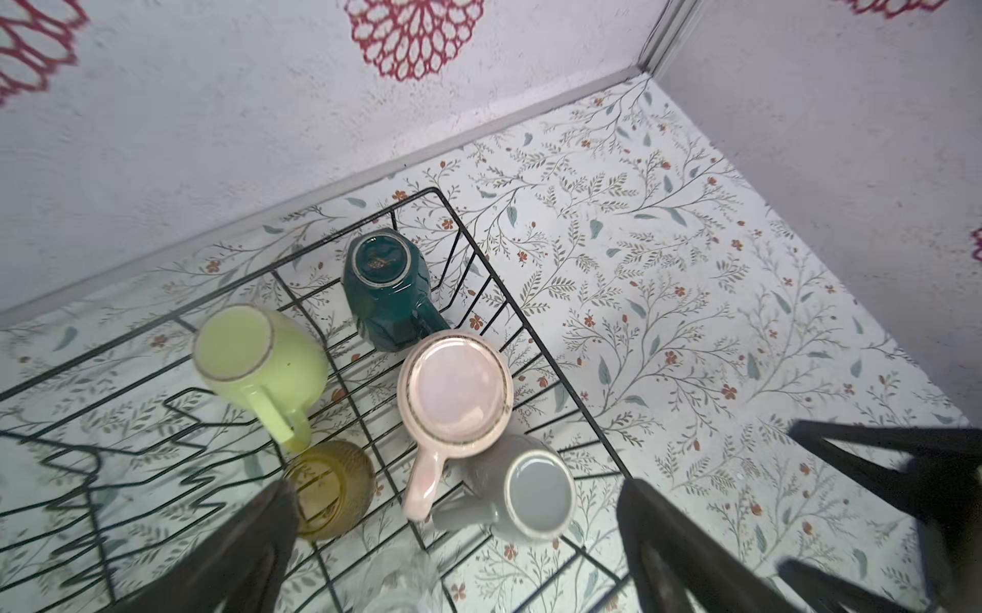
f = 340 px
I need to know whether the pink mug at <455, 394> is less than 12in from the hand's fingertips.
Yes.
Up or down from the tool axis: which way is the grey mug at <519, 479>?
Down.
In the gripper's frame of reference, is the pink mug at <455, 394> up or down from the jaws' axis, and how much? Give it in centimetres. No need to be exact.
Down: 7cm.
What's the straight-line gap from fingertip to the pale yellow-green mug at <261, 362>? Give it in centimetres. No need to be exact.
21cm.
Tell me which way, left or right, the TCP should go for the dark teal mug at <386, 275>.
Left.
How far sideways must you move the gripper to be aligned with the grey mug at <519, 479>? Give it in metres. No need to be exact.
Right: 0.04m.
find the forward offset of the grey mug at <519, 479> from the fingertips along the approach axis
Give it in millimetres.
104mm.
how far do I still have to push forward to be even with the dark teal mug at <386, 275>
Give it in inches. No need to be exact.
8in.
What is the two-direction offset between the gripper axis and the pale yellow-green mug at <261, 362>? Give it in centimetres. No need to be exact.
Left: 14cm, down: 6cm.
